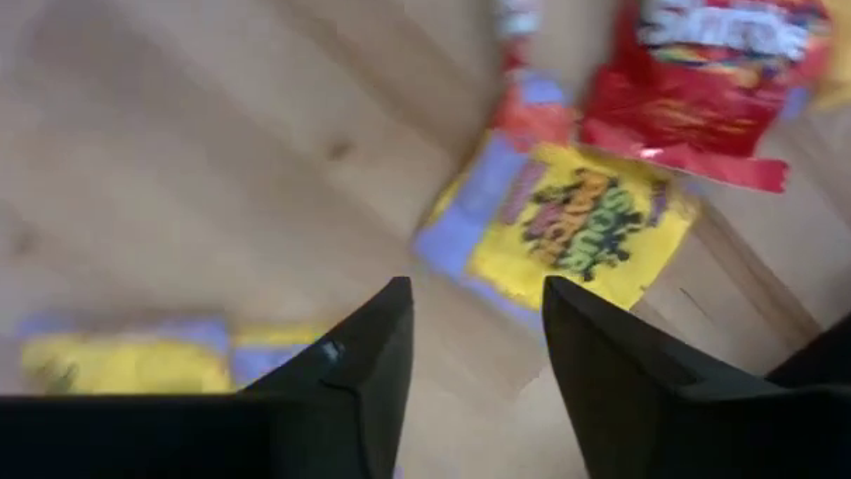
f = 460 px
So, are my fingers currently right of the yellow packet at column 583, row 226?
no
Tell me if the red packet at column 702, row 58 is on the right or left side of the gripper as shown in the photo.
right
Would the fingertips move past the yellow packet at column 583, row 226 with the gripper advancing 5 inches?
yes
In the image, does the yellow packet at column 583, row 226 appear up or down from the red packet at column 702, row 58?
down
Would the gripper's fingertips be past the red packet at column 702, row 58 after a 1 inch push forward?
no
